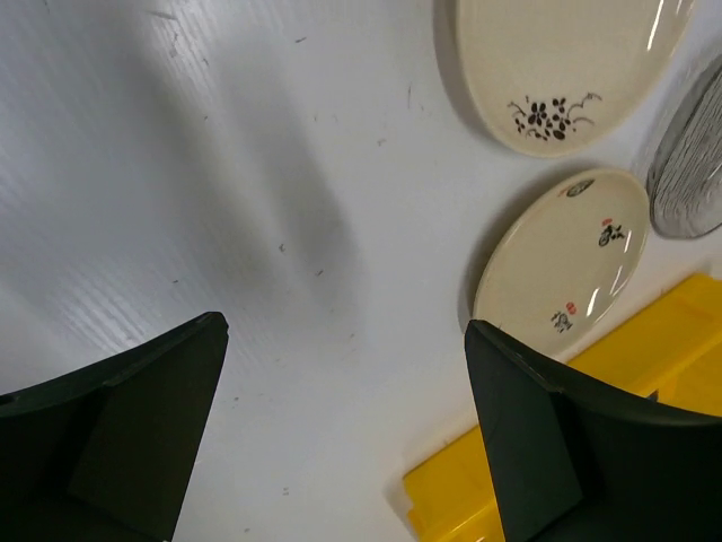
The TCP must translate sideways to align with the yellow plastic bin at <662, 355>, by 9.8 inches right.
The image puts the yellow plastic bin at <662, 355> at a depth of 14.0 inches.
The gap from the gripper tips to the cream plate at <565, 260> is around 8.8 inches.
